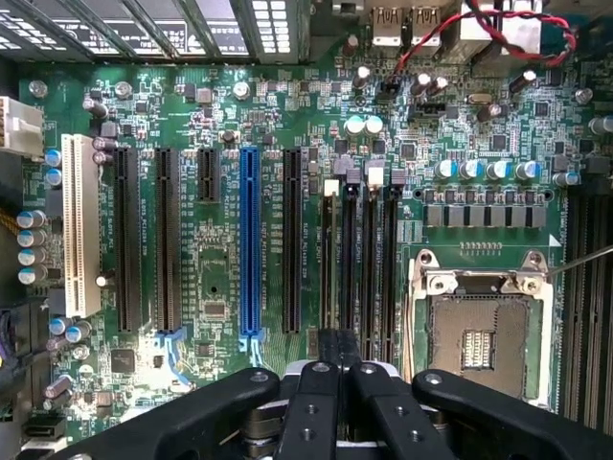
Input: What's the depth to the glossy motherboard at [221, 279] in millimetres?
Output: 190
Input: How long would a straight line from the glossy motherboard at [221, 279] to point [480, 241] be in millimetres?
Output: 132
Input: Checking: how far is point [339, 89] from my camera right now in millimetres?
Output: 185
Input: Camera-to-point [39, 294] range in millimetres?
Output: 187
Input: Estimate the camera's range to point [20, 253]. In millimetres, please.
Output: 178
